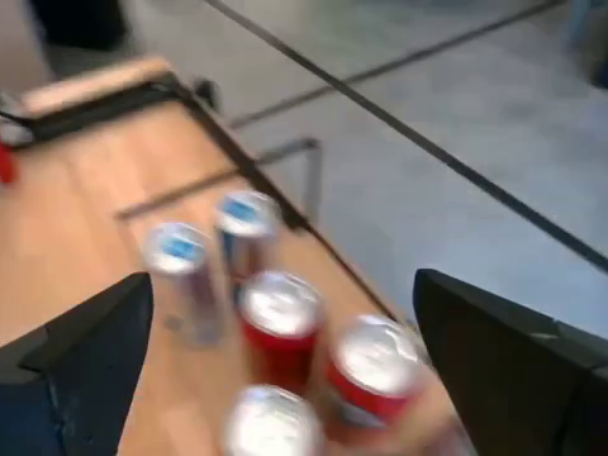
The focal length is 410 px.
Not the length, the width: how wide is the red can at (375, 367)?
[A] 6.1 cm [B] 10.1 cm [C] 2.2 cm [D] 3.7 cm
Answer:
A
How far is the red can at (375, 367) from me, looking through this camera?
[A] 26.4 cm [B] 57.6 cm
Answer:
A
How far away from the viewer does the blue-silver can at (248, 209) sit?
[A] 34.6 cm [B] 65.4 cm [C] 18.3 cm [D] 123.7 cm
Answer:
A
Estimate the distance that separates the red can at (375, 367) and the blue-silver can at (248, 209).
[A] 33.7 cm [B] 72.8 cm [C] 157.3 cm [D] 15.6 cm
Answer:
D
